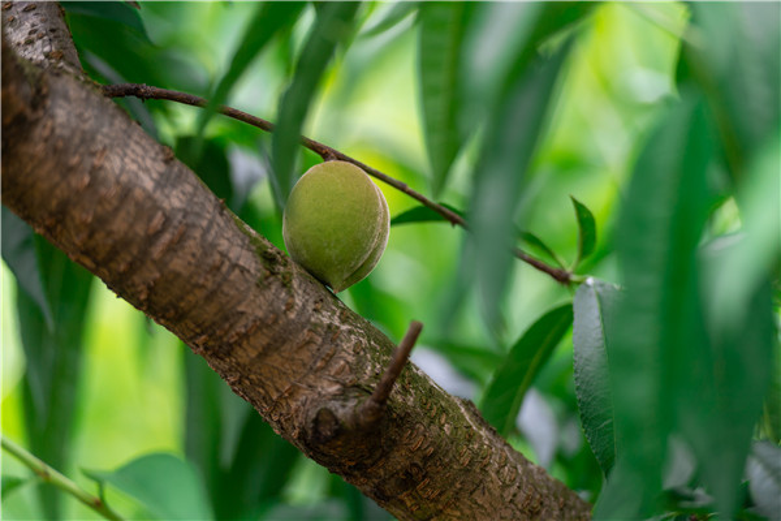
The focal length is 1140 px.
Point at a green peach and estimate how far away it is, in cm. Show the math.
Location: (336, 223)
Edge pixels: (331, 162), (341, 289)
Apparent size = √((341 - 331)² + (289 - 162)²) = 127 px
True size ≈ 4.9 cm
Distance = focal length · true size / apparent size = 1140 · 4.9 / 127 = 44.0 cm
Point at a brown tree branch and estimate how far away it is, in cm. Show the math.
Location: (326, 154)
Edge pixels: (103, 87), (572, 275)
Apparent size = √((572 - 103)² + (275 - 87)²) = 505 px
True size ≈ 20.1 cm
Distance = focal length · true size / apparent size = 1140 · 20.1 / 505 = 45.4 cm
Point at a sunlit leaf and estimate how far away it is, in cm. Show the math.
Location: (594, 367)
Edge pixels: (591, 279), (607, 474)
Apparent size = √((607 - 591)² + (474 - 279)²) = 196 px
True size ≈ 7.3 cm
Distance = focal length · true size / apparent size = 1140 · 7.3 / 196 = 42.5 cm
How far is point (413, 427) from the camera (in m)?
0.402
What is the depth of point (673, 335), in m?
0.301
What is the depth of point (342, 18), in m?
0.334
